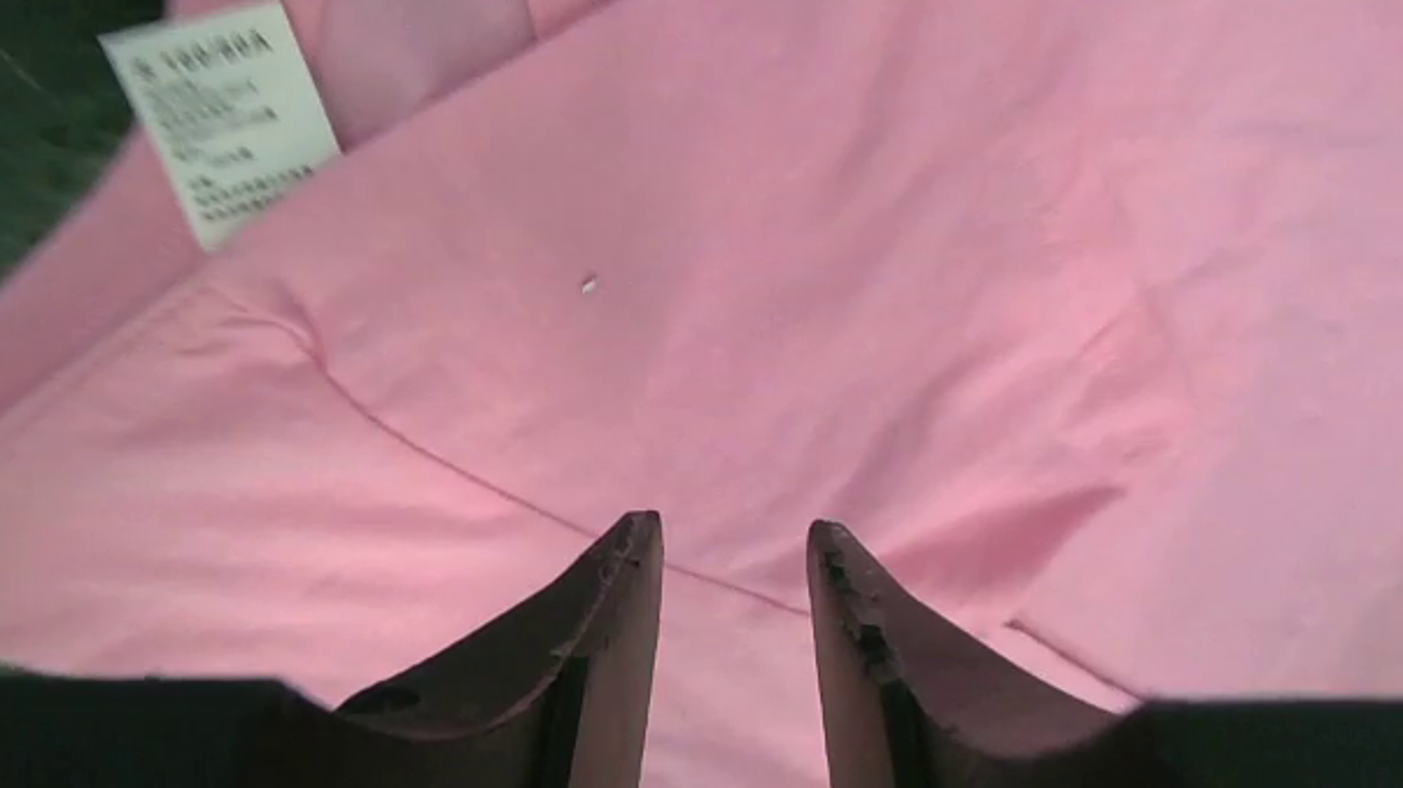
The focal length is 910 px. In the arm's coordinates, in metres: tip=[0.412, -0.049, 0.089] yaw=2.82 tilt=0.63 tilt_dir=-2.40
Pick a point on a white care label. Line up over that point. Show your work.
White care label: pixel (215, 124)
Spot straight below the gripper: (636, 414)
Error right in the picture ≈ -0.078 m
Error up in the picture ≈ 0.065 m
Picture right, in the arm's axes = (cos(yaw), sin(yaw)) = (cos(2.82), sin(2.82)) = (-0.949, 0.316)
Picture up, in the arm's axes = (-sin(yaw), cos(yaw)) = (-0.316, -0.949)
Move = error right * picture right + error up * picture up = -0.078 * (-0.949, 0.316) + 0.065 * (-0.316, -0.949) = (0.053, -0.086) m
New position = tip + move = (0.412, -0.049) + (0.053, -0.086) = (0.465, -0.135) m
Length of the move = sqrt(0.053^2 + (-0.086)^2) = 0.101 m
Lined up already (within 0.02 m)? 0.101 >= 0.02, so no
